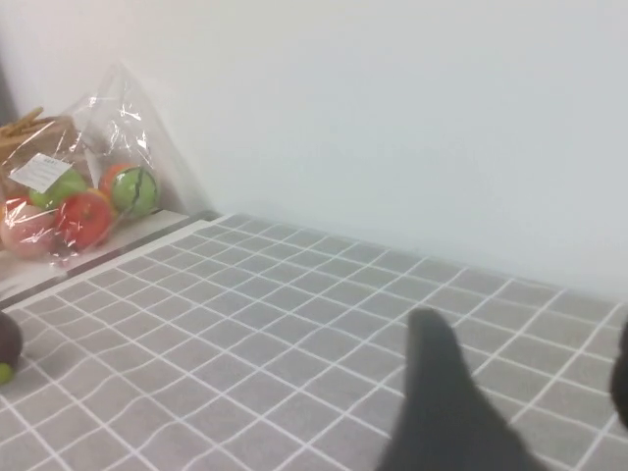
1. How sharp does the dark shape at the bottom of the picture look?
Very blurry and out of focus.
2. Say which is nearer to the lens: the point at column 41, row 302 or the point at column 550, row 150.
point at column 550, row 150
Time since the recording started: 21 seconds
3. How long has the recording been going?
21 seconds
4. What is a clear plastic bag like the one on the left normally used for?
It is normally used for holding and carrying items together while keeping them visible.
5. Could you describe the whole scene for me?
A grey surface with a grid of white lines stretches toward a plain white wall. On the left, a clear plastic bag holds red and green fruit-like items, with a dark rounded object partly in view below it. Blurry dark shapes, probably parts of the gripper, show at the bottom and right edge.
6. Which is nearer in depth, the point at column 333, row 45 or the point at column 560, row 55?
point at column 560, row 55
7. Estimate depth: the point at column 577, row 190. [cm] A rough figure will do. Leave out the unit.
52
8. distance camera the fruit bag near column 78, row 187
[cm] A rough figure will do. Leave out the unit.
88
